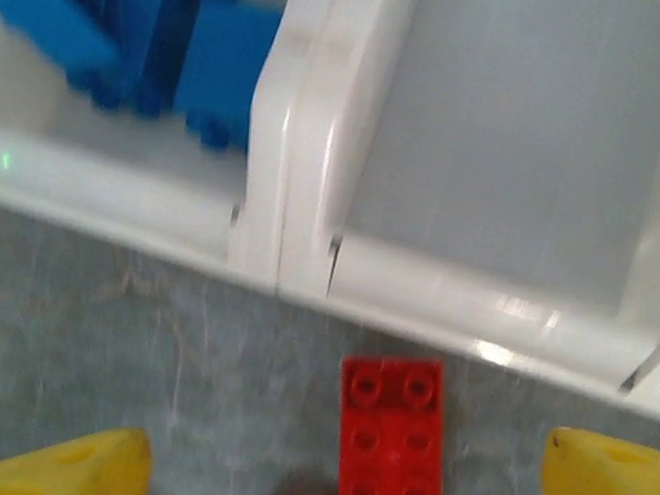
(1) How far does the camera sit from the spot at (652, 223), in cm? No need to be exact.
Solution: ~18 centimetres
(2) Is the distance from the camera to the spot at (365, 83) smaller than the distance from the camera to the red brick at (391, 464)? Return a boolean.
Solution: True
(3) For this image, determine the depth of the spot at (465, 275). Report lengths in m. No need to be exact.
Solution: ~0.15 metres
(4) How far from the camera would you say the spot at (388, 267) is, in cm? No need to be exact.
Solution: ~15 centimetres
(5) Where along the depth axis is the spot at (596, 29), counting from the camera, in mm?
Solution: ~196 millimetres
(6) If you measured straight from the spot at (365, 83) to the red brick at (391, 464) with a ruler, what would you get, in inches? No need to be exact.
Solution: ~4 inches
